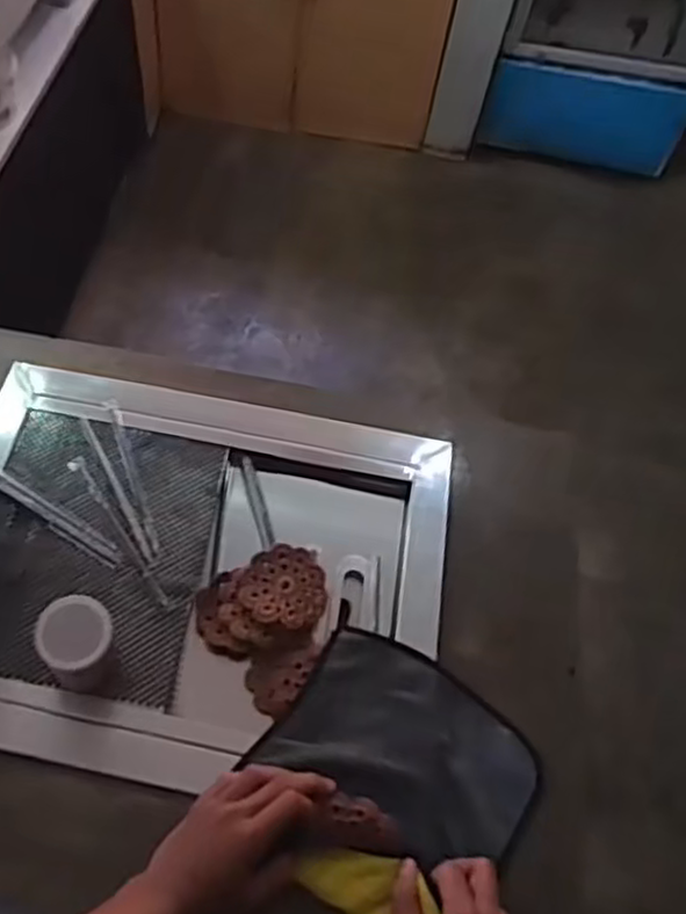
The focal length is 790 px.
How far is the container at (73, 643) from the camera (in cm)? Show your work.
Opposite edges: (74, 595), (75, 691)
Physical span ~ 9.1 cm
Apparent span = sqrt((75 - 74)**2 + (691 - 595)**2) = 96 px
Distance from the camera = focal length * physical span / apparent span = 790 * 9.1 / 96 = 74.9 cm
